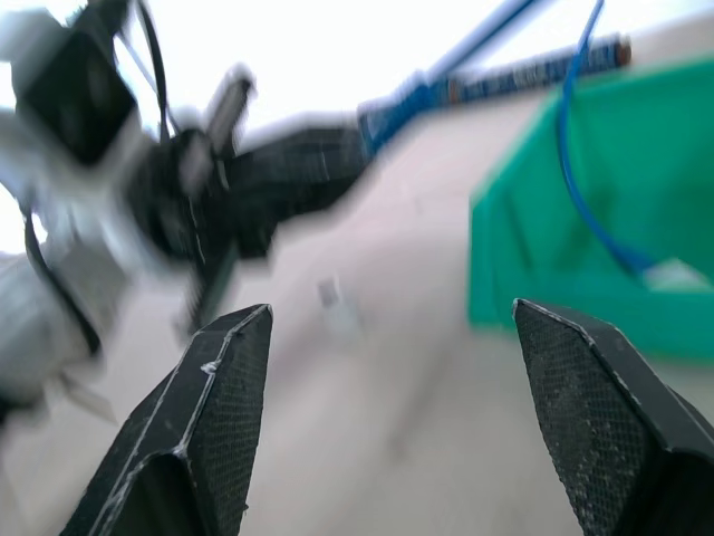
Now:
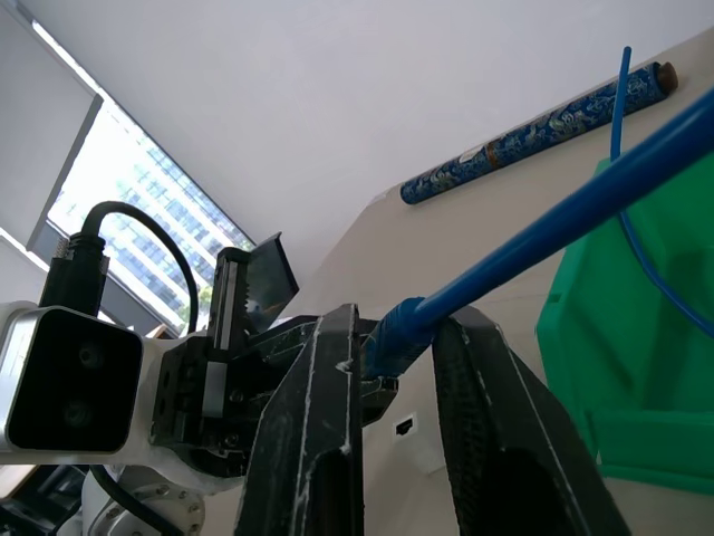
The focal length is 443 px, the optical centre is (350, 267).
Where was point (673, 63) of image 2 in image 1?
[632, 39]
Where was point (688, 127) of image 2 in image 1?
on the gripper
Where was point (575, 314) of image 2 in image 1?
[506, 203]
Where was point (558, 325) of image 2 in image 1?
[491, 206]
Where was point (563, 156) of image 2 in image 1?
[518, 102]
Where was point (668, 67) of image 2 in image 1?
[627, 39]
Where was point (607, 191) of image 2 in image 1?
on the gripper
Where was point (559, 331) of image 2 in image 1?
[491, 211]
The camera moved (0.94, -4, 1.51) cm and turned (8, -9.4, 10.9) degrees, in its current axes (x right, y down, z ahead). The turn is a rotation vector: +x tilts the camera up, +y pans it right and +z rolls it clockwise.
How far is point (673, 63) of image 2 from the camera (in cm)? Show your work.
Same point in image 1: (632, 39)
Lens distortion: small
Without the rotation = (632, 39) rotated by (-8, 9.4, -10.9) degrees = (673, 34)
Parallax in y = 34 - 63 = -29 px
Pixels from centre = 34 - 267 = -233 px
Depth = (focal length · move down - pixels from centre · move ahead) / parallax = (443 · (-4) - (-233) · 1.51) / (-29) = (-1772 - (-351.83)) / (-29) = -1420.17 / (-29) = 49.0 cm
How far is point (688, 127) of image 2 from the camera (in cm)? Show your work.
Same point in image 1: it moves with the camera, so can't triangulate
Estimated depth ≈ 5.2 cm
